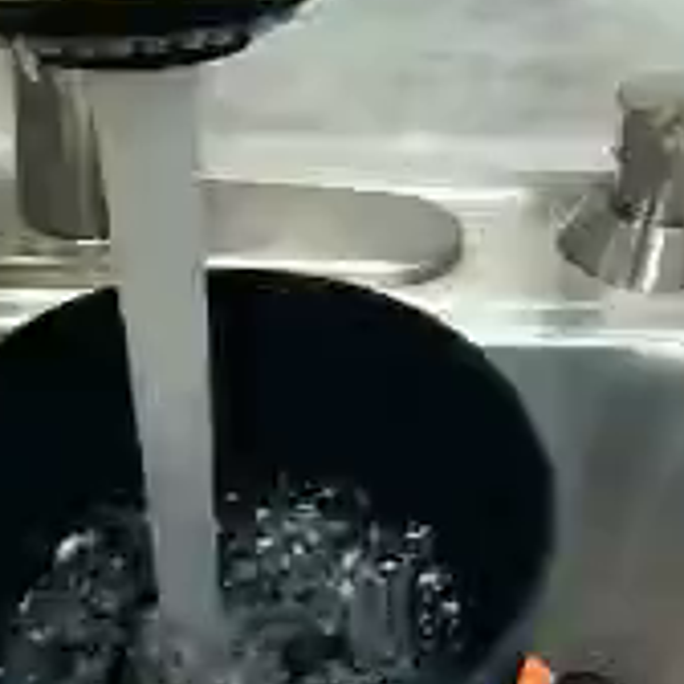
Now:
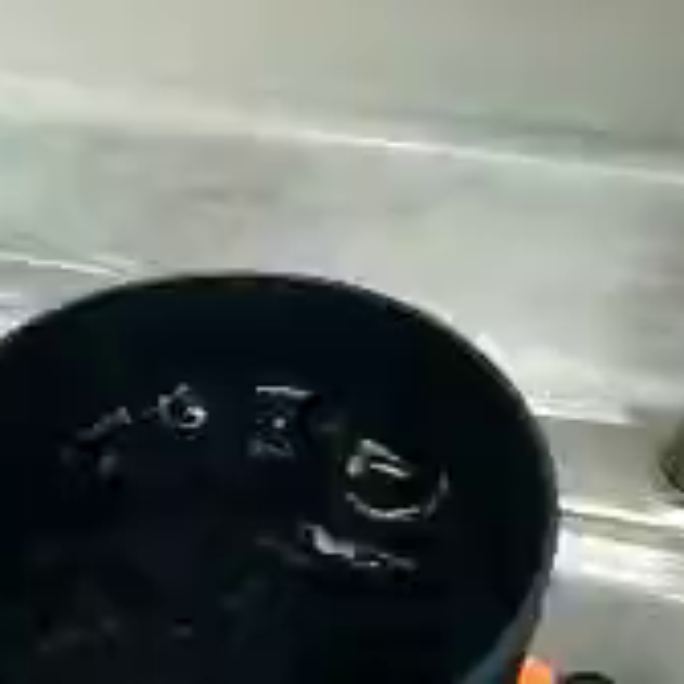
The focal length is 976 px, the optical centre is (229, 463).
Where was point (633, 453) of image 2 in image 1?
[3, 203]
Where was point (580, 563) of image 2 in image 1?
out of view
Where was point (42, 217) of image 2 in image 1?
out of view
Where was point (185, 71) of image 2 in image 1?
out of view
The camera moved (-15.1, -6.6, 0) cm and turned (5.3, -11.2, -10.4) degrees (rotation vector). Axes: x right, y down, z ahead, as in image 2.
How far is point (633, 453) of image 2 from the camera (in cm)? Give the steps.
In image 1: (3, 203)
Lens distortion: small
Corrected for the turn = (3, 203) rotated by (-5.3, 11.2, 10.4) degrees = (240, 284)
Parallax in x = 240 - 633 = -393 px
Pixels from centre = 240 - 229 = 11 px
Depth = (focal length × move right - pixels from centre × move ahead) / parallax = (976 × (-15.1) - 11 × 0) / (-393) = (-14737.6 - 0) / (-393) = -14737.6 / (-393) = 37.5 cm
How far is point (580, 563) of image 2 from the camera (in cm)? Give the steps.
In image 1: out of view, so can't triangulate
Depth ≈ 35.2 cm
